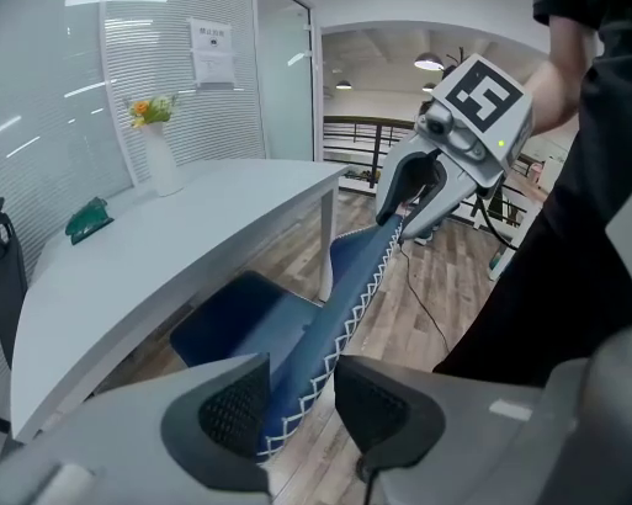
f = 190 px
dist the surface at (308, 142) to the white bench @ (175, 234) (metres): 2.355
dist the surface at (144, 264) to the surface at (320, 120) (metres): 2.602
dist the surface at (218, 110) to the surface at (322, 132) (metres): 1.546
